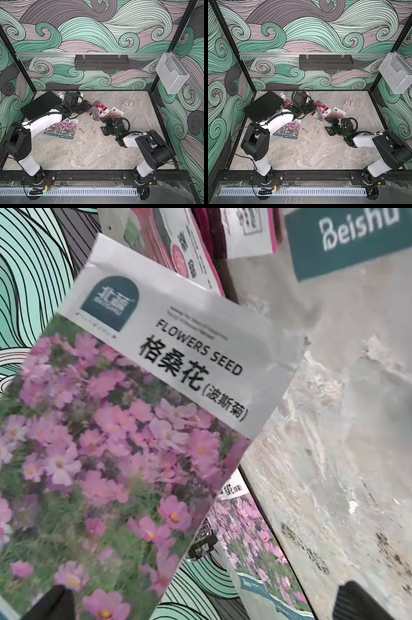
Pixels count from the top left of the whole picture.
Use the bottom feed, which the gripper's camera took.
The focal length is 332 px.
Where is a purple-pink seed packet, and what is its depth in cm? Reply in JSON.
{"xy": [105, 436], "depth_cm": 13.8}
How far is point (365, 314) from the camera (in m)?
0.11
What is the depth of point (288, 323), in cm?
14.7
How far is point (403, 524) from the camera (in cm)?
13.0
